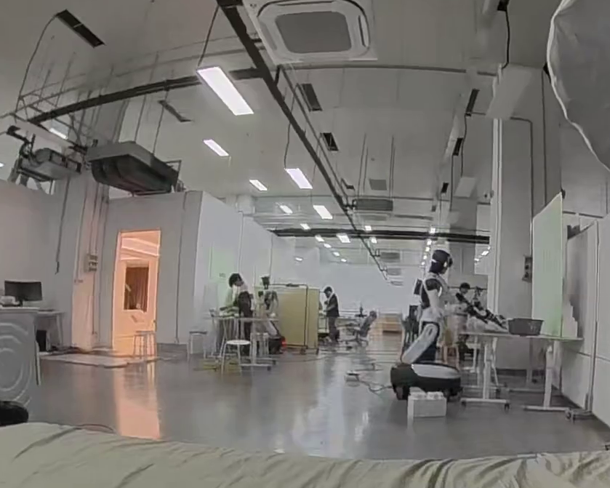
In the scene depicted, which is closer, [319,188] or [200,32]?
[200,32]

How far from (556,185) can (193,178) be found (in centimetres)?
649.1

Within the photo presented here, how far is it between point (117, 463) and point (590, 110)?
1.603m

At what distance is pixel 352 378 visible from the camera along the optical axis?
499.7cm

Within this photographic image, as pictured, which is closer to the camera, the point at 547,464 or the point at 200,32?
the point at 547,464

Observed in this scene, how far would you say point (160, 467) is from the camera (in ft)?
2.872

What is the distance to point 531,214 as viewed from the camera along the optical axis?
552.7cm

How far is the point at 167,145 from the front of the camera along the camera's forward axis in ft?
25.390

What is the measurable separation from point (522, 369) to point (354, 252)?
3.783m

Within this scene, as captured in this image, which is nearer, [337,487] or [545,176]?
[337,487]

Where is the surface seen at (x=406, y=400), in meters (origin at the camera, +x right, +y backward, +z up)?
(0.980, -3.822, -1.556)

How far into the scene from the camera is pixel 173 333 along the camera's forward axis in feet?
23.013

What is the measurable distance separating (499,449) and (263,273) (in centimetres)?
615.4

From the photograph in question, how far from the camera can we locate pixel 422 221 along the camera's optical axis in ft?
24.197

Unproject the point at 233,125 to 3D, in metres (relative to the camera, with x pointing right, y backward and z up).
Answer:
(-1.383, -7.628, 2.204)

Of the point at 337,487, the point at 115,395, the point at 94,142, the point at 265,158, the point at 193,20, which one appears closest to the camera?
the point at 337,487

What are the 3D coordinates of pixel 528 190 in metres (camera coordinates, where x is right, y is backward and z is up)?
(3.287, -5.617, 0.938)

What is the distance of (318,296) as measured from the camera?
23.795 feet

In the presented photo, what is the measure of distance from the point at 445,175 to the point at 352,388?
4.673 meters

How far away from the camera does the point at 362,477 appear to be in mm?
820

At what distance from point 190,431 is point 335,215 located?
18.485ft

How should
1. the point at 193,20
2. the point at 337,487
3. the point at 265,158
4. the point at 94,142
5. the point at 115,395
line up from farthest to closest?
the point at 265,158 → the point at 94,142 → the point at 193,20 → the point at 115,395 → the point at 337,487

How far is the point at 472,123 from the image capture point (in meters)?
6.590
